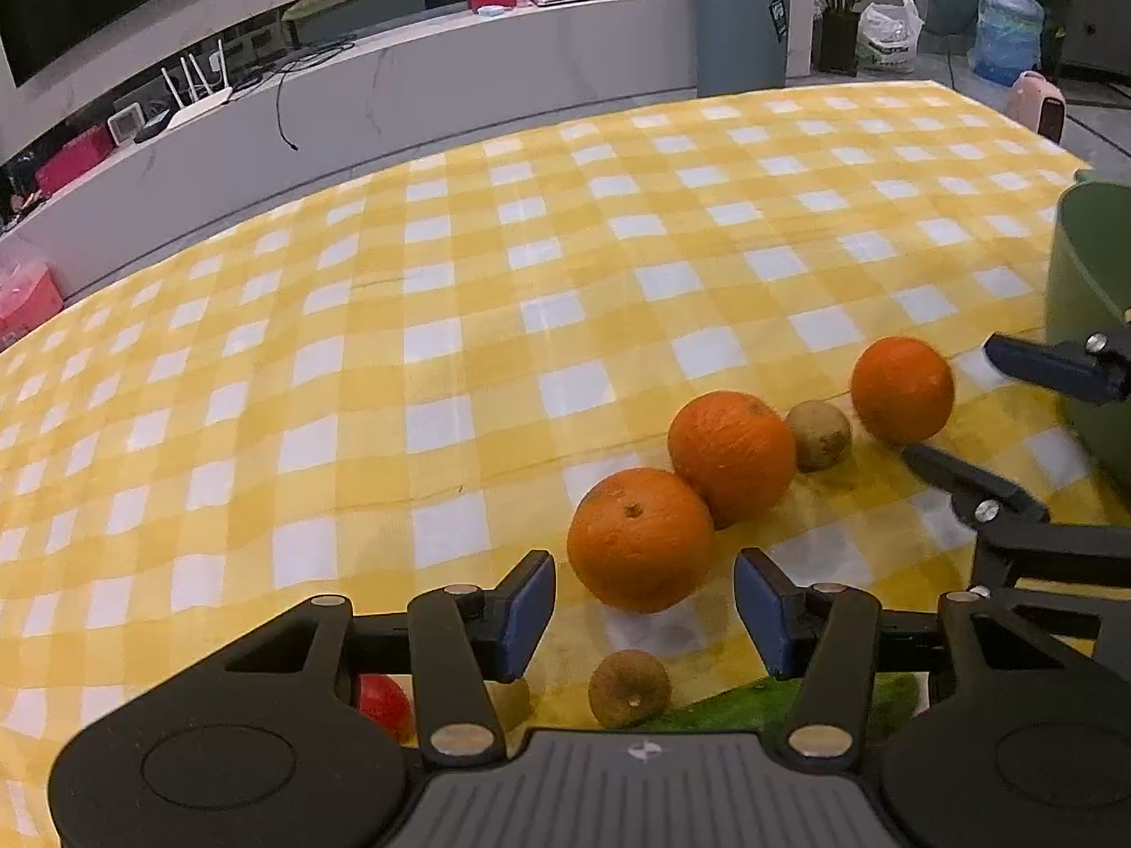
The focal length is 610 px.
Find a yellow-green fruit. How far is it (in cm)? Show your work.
Position in the image: (820, 428)
Opposite edges: (813, 401), (829, 466)
Apparent size = √((829 - 813)² + (466 - 401)²) = 67 px
Real size ≈ 2.6 cm
Depth = focal length × real size / apparent size = 610 × 2.6 / 67 = 23.7 cm
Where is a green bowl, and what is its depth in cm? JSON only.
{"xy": [1124, 243], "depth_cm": 25.8}
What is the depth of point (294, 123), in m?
1.244
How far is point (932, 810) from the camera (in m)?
0.045
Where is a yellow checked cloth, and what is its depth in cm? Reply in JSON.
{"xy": [376, 391], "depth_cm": 27.1}
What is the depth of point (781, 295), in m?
0.306
